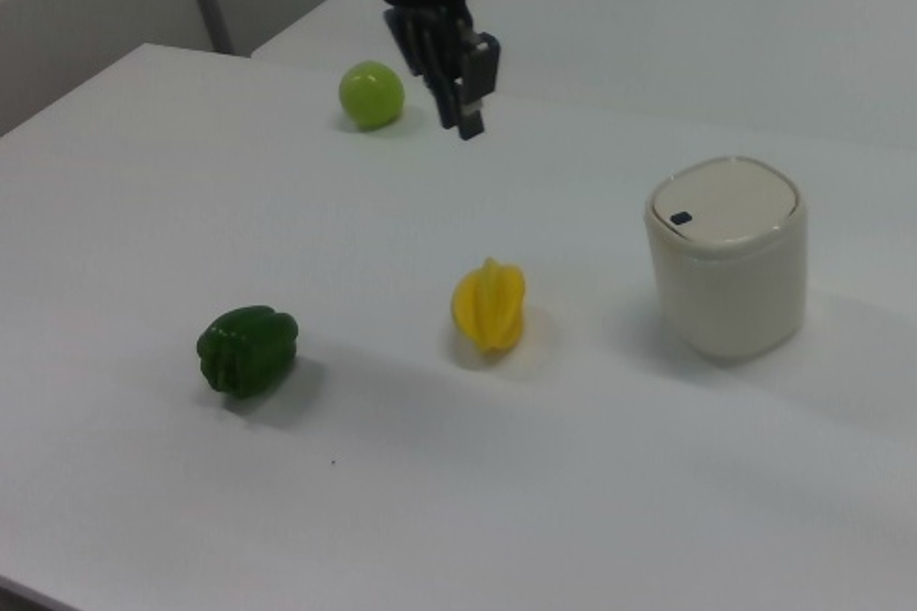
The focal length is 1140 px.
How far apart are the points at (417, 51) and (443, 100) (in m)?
0.05
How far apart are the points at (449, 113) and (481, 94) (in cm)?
6.7
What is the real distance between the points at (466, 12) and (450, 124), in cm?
12.5
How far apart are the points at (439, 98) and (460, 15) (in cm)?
9.8
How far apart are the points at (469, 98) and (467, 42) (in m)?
0.05
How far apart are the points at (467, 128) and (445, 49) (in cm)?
7.5
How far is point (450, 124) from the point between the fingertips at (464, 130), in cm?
1.4
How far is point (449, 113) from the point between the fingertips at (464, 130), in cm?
1.9
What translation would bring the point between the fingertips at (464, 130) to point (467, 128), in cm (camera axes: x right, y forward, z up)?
0.6, -2.4, 0.1
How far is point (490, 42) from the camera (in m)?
0.85
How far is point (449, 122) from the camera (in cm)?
94.8
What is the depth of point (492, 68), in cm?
87.0
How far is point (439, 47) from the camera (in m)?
0.88
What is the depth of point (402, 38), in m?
0.93
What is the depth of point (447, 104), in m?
0.94
